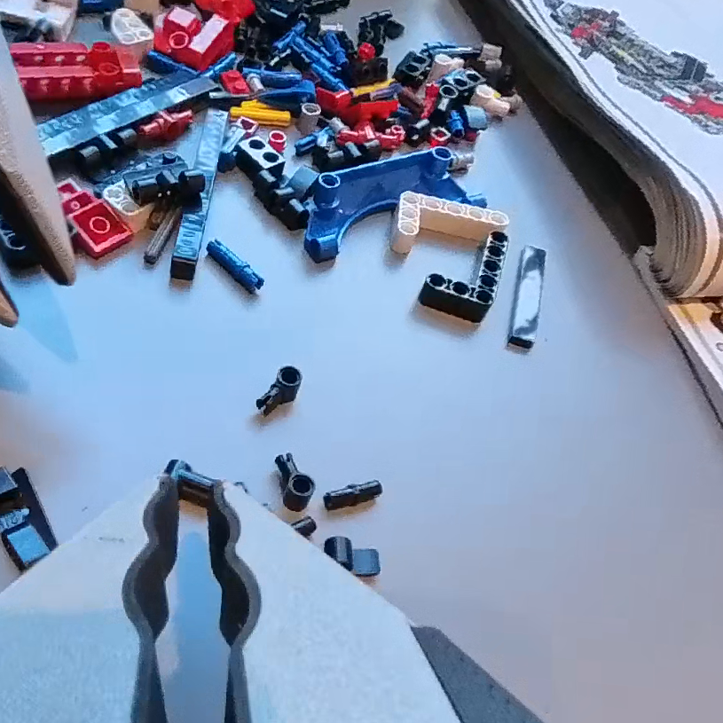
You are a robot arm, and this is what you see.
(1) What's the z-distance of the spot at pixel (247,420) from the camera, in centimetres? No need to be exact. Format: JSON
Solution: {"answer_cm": 21}
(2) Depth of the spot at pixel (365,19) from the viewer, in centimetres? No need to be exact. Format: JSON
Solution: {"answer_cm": 37}
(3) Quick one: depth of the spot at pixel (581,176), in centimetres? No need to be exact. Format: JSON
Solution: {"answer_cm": 34}
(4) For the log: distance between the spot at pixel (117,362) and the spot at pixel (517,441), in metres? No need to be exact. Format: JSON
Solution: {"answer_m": 0.12}
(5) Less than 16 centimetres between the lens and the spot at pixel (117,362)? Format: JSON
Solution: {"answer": false}
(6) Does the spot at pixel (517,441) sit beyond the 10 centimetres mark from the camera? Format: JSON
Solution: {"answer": true}
